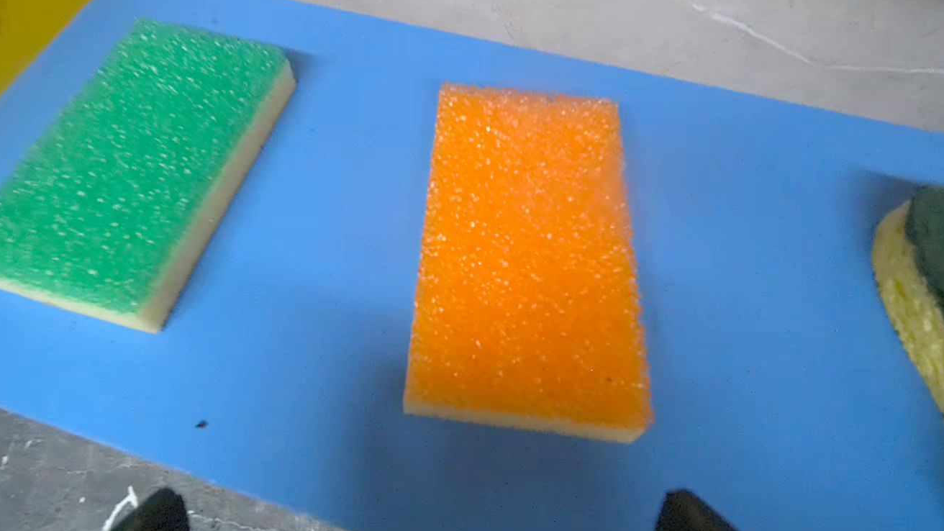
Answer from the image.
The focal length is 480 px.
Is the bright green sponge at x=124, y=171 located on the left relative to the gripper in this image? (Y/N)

Y

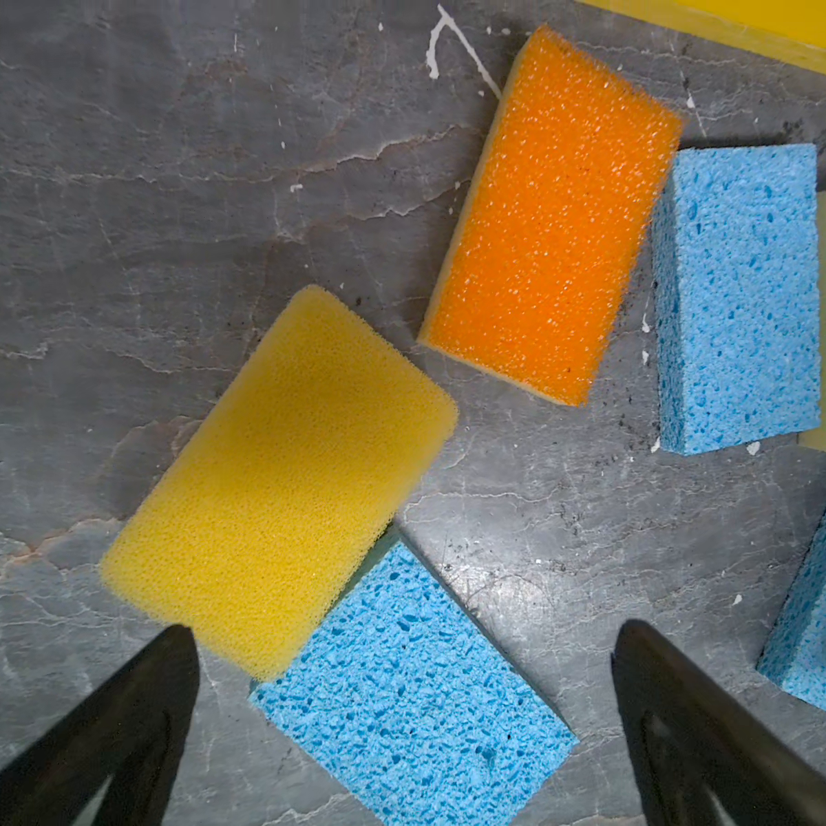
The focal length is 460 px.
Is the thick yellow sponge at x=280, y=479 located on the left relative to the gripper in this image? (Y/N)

Y

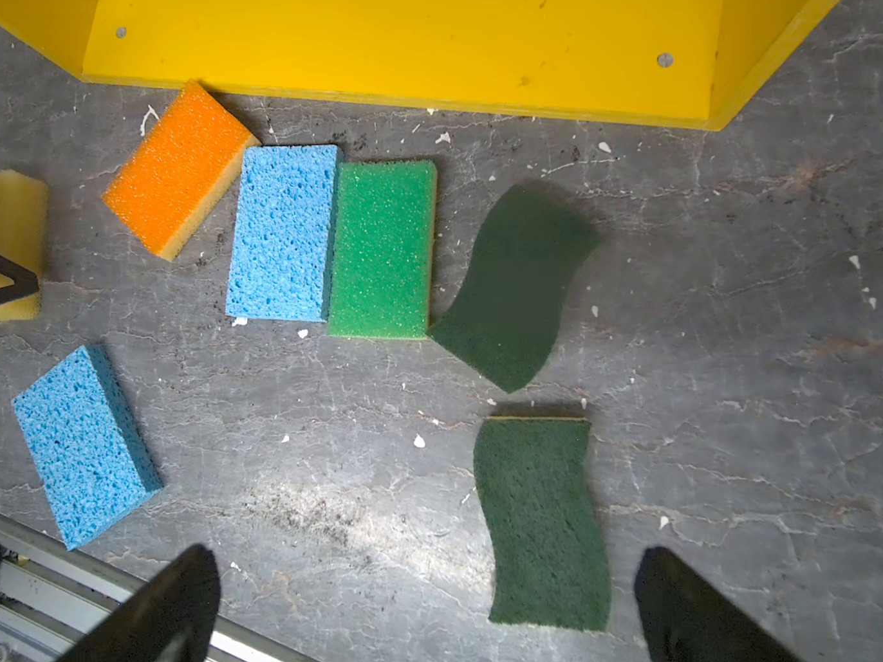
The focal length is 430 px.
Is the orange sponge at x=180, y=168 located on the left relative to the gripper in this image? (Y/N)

Y

